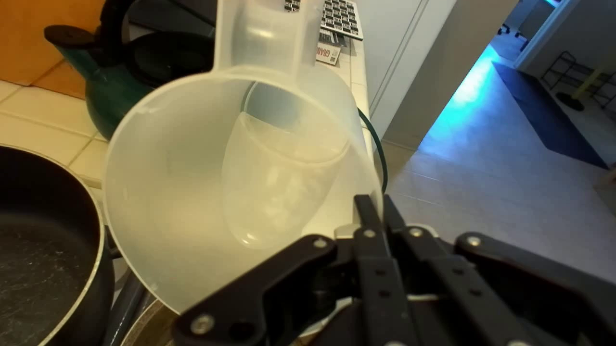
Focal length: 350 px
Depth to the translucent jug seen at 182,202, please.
20.6 centimetres

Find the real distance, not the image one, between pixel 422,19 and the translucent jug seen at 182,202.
98.8 centimetres

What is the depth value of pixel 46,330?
26.7 centimetres

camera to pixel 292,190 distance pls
22.5 centimetres

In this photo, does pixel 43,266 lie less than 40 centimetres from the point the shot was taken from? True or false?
true

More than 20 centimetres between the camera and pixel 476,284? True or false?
false

